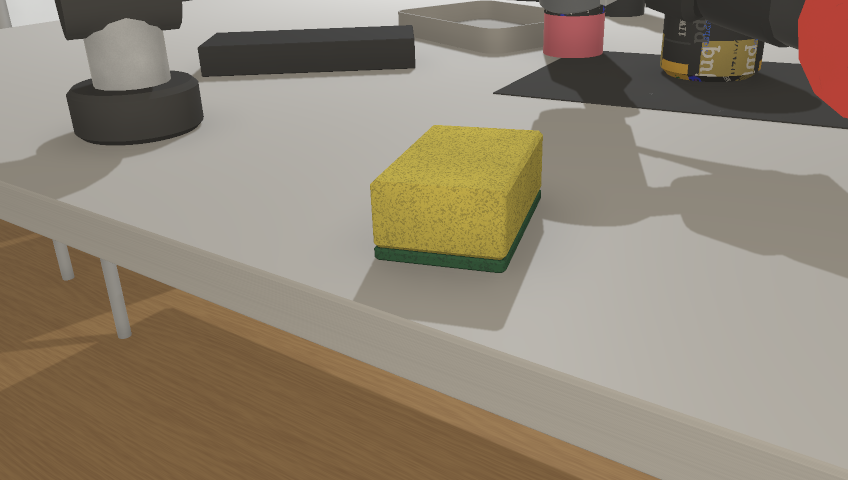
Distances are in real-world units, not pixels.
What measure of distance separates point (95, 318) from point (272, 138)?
1.368m

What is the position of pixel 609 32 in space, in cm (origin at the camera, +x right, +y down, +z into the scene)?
(21.6, -24.2, 88.5)

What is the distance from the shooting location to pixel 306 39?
73.6 cm

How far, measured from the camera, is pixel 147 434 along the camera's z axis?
4.377ft

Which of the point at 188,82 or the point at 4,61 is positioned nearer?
the point at 188,82

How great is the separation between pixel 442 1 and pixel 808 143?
80.8cm

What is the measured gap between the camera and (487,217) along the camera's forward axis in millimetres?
322

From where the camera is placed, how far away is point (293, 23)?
1.033m

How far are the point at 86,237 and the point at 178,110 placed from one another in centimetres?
14.4

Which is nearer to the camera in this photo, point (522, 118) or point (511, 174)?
point (511, 174)

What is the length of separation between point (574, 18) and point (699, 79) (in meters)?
0.150

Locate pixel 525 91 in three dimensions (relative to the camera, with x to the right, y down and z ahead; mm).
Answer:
(84, -123, 630)

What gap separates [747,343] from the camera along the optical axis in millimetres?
275

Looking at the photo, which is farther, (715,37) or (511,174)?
(715,37)

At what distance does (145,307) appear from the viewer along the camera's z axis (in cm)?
175.7

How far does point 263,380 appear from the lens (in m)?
1.473

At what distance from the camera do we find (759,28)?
16.38 inches
